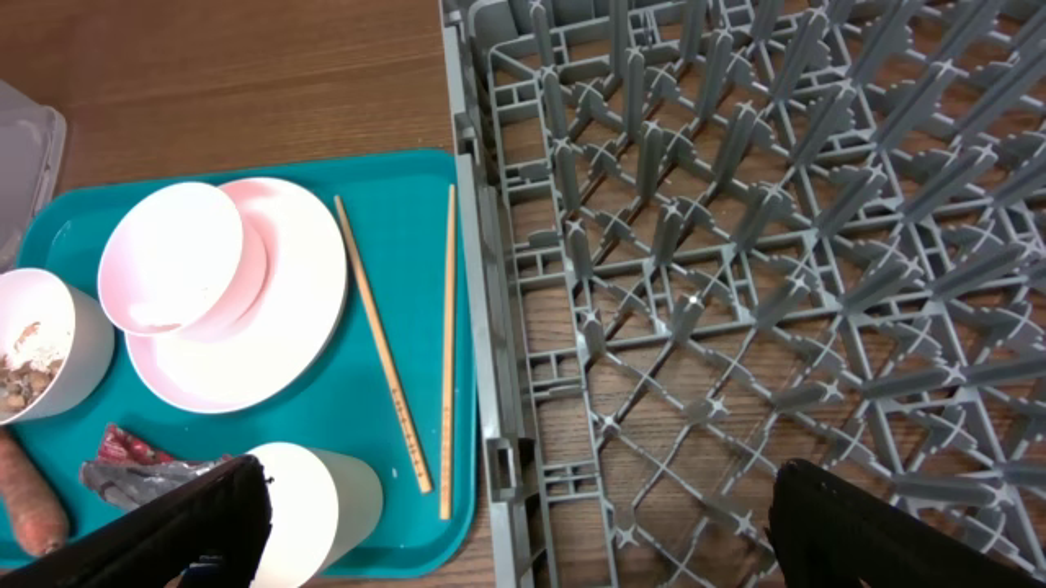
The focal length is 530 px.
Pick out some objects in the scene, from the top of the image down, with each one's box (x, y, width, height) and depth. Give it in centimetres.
- gray plastic dish rack: [441, 0, 605, 586], 35.0 cm
- teal tray: [15, 150, 462, 428], 42.1 cm
- pink plate: [126, 178, 222, 235], 40.3 cm
- wooden chopstick: [335, 196, 96, 297], 37.3 cm
- white cup: [0, 268, 114, 157], 42.7 cm
- white cup: [248, 443, 134, 145], 27.5 cm

